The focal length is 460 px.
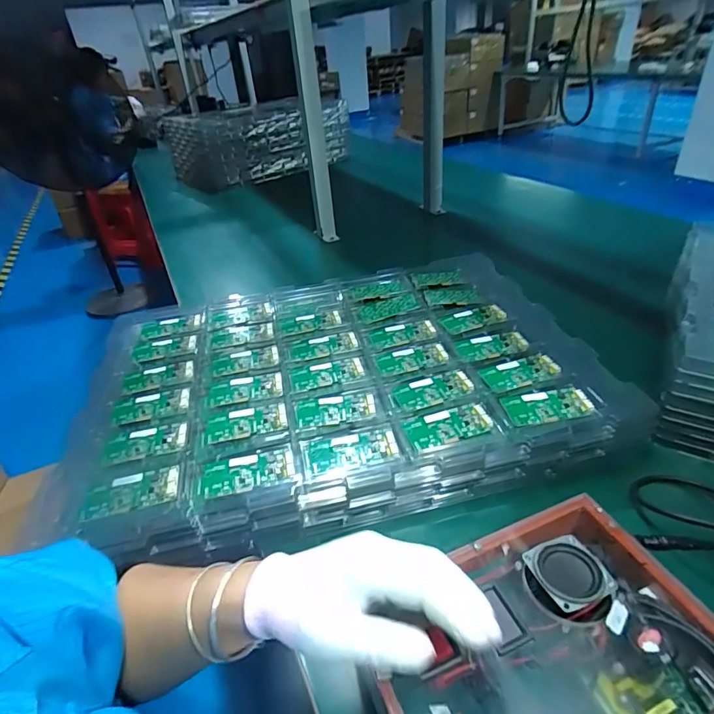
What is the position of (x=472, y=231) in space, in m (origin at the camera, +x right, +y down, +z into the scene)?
(0.311, -0.337, 1.221)

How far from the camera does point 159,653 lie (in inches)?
12.98

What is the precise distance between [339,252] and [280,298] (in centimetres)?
51.0

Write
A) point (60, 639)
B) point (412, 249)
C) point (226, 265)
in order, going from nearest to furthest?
1. point (60, 639)
2. point (226, 265)
3. point (412, 249)

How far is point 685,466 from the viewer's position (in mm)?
559

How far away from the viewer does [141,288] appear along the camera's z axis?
2602mm

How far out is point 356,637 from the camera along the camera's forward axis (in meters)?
0.260

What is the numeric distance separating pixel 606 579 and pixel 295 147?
1.880m

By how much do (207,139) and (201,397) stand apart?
1481 millimetres

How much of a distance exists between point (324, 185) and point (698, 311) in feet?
2.918

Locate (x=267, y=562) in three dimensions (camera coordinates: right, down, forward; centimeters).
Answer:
(-6.0, 14.0, 30.9)

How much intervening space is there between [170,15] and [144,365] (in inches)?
79.48

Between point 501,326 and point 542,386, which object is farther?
point 501,326

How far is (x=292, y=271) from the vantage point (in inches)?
48.43

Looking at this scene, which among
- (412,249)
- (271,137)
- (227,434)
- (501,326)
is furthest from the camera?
(271,137)

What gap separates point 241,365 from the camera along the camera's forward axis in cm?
64.7

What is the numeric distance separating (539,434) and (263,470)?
0.302m

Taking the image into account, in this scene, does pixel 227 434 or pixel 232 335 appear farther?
pixel 232 335

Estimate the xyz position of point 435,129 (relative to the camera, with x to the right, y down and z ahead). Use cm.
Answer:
(21.6, -62.6, 125.2)

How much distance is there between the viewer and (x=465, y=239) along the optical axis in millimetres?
1224

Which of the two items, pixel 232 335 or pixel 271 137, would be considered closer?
pixel 232 335

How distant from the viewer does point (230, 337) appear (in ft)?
2.324

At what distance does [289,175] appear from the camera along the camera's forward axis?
1.900 metres
